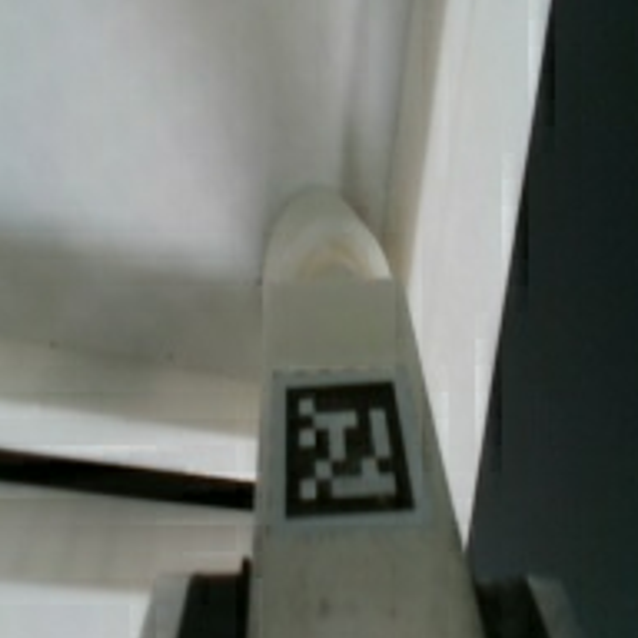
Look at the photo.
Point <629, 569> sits 19.4 centimetres from the camera.
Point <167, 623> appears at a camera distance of 7.5 centimetres.
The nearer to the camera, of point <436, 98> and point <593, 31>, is point <436, 98>.
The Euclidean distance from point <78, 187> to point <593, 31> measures 15.1 centimetres.
